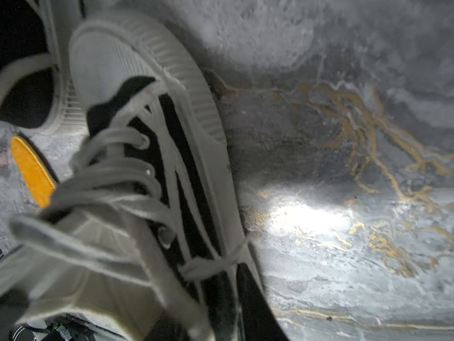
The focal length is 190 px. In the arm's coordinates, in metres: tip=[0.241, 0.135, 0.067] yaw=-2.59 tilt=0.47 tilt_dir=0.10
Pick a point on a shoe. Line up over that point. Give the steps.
Shoe: at (10, 56)
Where the gripper would land: (250, 217)
Error right in the picture: about -0.160 m
Error up in the picture: about 0.108 m
Picture right, in the arm's axes = (cos(yaw), sin(yaw)) = (cos(-2.59), sin(-2.59)) = (-0.852, -0.524)
Picture up, in the arm's axes = (-sin(yaw), cos(yaw)) = (0.524, -0.852)
Move = error right * picture right + error up * picture up = -0.160 * (-0.852, -0.524) + 0.108 * (0.524, -0.852) = (0.193, -0.008) m
Target = tip + move = (0.241, 0.135) + (0.193, -0.008) = (0.434, 0.127) m
Length of the move = sqrt(0.193^2 + (-0.008)^2) = 0.193 m
Lined up to begin with (within 0.02 m)? 0.193 >= 0.02, so no
